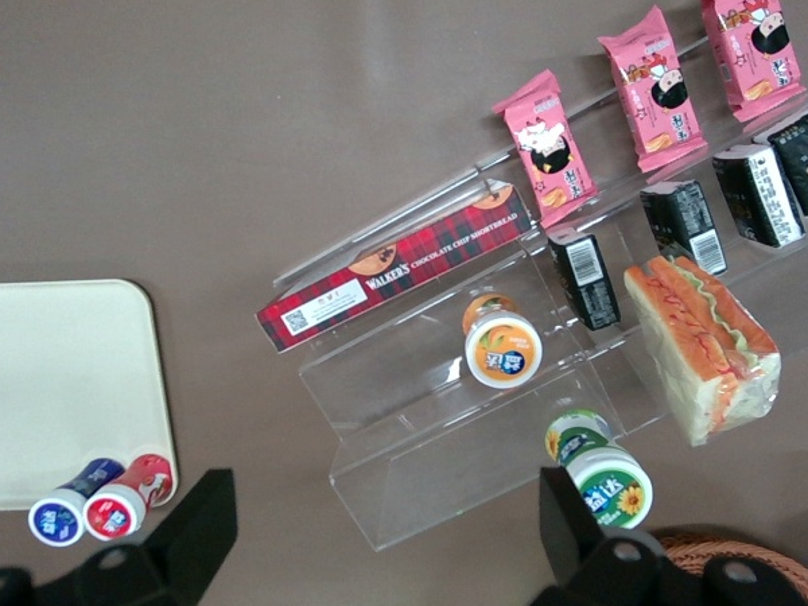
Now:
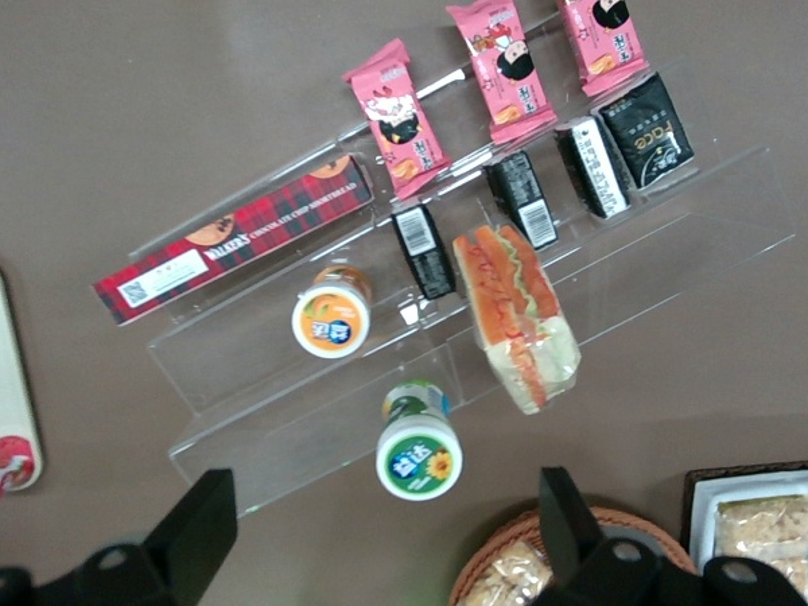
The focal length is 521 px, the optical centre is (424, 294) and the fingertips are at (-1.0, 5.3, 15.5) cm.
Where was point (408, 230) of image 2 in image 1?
[577, 261]
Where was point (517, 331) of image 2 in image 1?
[727, 367]
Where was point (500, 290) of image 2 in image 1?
[694, 323]
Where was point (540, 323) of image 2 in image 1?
[758, 359]
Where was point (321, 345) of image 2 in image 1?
[493, 375]
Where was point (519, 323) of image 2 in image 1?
[728, 358]
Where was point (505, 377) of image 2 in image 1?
[701, 411]
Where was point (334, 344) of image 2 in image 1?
[507, 374]
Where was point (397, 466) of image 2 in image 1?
[589, 500]
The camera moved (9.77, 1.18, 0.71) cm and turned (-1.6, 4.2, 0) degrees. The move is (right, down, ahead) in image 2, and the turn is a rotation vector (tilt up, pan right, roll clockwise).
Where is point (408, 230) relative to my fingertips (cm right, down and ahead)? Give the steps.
Same point in image 1: (577, 261)
Lens distortion: small
Without the rotation = (577, 261) rotated by (1.6, -4.2, 0) degrees = (537, 247)
Shift in x = 537 - 408 = 129 px
Pixels from centre = 537 - 424 = 113 px
Depth = (focal length * move right - pixels from centre * move ahead) / shift = (521 * 9.77 - 113 * 0.71) / 129 = (5090.17 - 80.23) / 129 = 5009.94 / 129 = 38.8 cm
Right of the camera = (x - centre x) * depth / focal length = (408 - 424) * 38.8 / 521 = -1.2 cm
Down from the camera = (y - centre y) * depth / focal length = (230 - 294) * 38.8 / 521 = -4.8 cm
From the fingertips = (right, down, depth) - fingertips = (-1.2, -4.8, 38.8) - (-1.0, 5.3, 15.5) = (-0.2, -10.1, 23.3) cm
Would the fingertips close on that exact spot? no
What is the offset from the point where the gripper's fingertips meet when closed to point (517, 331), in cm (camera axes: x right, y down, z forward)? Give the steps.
Same point in image 1: (727, 367)
Lens distortion: small
Without the rotation = (727, 367) rotated by (1.6, -4.2, 0) degrees = (677, 350)
Shift in x = 677 - 517 = 160 px
Pixels from centre = 677 - 424 = 253 px
Depth = (focal length * move right - pixels from centre * move ahead) / shift = (521 * 9.77 - 253 * 0.71) / 160 = (5090.17 - 179.63) / 160 = 4910.54 / 160 = 30.7 cm
Right of the camera = (x - centre x) * depth / focal length = (517 - 424) * 30.7 / 521 = 5.5 cm
Down from the camera = (y - centre y) * depth / focal length = (331 - 294) * 30.7 / 521 = 2.2 cm
From the fingertips = (right, down, depth) - fingertips = (5.5, 2.2, 30.7) - (-1.0, 5.3, 15.5) = (6.5, -3.1, 15.2) cm
Would the fingertips close on that exact spot? no
